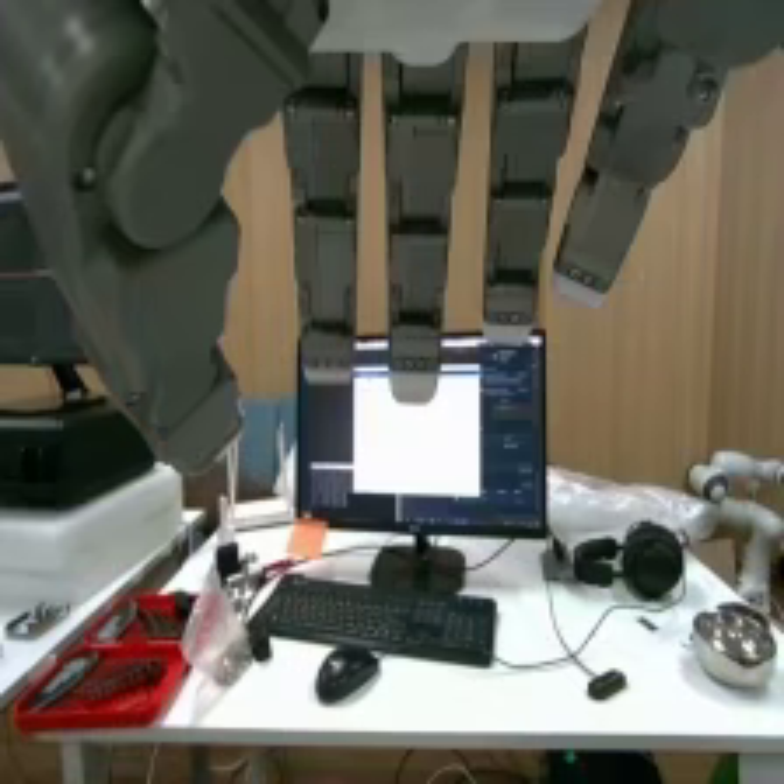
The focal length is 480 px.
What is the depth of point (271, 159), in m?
2.83
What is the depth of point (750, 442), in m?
2.72
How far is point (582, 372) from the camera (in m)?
2.56
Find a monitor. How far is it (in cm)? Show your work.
Pixel: (470, 460)
Edges: (299, 458), (544, 458)
Span in pixels = 544 − 299 = 245 px
Actual span ≈ 53.5 cm
Depth = focal length × actual span ÷ span in pixels = 480 × 53.5 ÷ 245 = 104.8 cm
